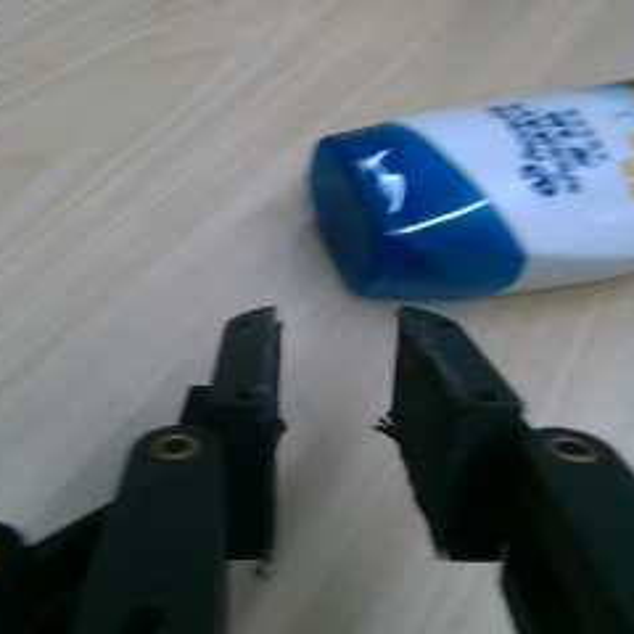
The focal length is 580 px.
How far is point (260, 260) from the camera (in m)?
0.17
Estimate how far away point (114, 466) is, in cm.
13.2
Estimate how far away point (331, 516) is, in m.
0.13
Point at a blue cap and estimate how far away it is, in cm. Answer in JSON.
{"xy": [421, 244], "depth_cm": 14.3}
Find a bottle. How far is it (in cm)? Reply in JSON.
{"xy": [561, 188], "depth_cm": 15.0}
